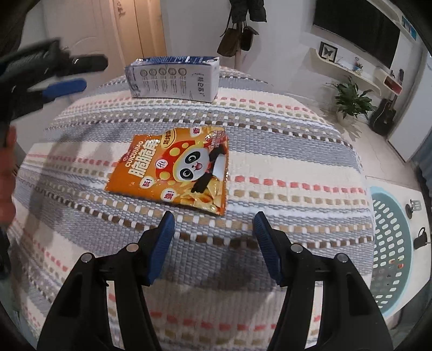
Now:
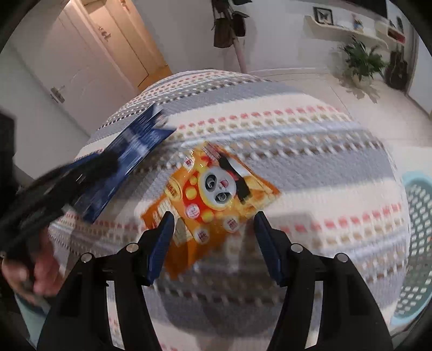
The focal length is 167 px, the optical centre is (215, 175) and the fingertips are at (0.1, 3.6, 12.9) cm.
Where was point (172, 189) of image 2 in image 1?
[168, 137]
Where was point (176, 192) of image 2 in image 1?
[168, 141]
